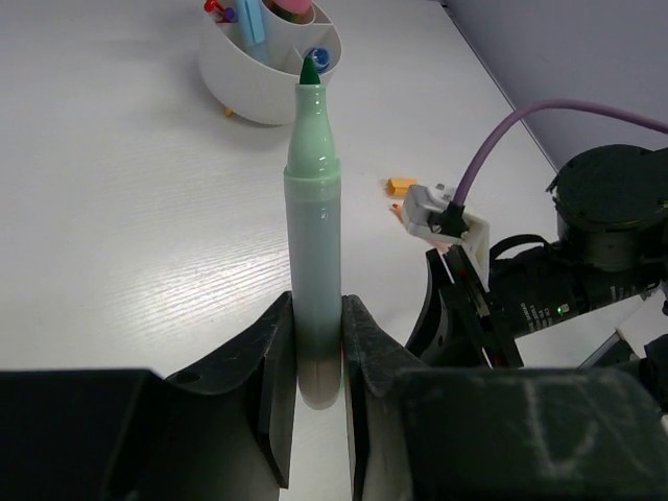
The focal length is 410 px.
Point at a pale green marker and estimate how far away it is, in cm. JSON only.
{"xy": [313, 209], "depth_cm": 10.3}
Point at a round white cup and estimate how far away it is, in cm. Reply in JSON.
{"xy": [251, 88], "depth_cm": 41.9}
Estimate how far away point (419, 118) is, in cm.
62.4
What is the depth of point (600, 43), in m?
0.688
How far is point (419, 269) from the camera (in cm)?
49.1
